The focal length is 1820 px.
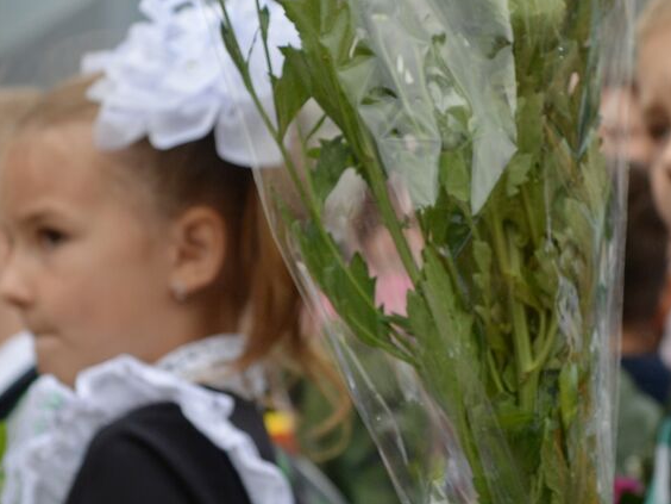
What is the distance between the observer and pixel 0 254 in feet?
12.2

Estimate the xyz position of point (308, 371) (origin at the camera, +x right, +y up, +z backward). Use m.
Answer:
(-0.04, -0.19, -2.85)

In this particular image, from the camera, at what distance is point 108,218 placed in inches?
107

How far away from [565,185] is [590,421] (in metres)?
0.23

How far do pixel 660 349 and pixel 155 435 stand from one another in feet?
8.42

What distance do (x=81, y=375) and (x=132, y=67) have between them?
0.47 meters

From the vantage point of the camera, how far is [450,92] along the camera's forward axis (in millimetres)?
1682

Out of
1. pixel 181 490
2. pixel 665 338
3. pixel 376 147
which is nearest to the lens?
pixel 376 147

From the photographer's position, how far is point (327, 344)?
1.84m

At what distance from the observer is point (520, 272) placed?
167 cm

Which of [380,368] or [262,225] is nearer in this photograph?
[380,368]

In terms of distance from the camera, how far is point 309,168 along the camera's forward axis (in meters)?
1.77

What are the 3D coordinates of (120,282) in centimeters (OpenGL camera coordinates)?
(-31, -5, -270)

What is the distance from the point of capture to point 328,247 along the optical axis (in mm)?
1761

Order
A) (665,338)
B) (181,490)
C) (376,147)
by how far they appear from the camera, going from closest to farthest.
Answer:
(376,147) < (181,490) < (665,338)

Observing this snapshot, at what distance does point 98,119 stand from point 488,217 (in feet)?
3.76

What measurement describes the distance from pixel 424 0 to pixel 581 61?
6.3 inches

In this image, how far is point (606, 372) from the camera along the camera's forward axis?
176 centimetres

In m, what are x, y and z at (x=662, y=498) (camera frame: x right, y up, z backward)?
(0.49, -0.37, -2.72)

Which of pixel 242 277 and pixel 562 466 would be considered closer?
pixel 562 466

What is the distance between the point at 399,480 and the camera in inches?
72.2

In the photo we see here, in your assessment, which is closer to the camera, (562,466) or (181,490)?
(562,466)

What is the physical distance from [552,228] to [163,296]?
45.0 inches
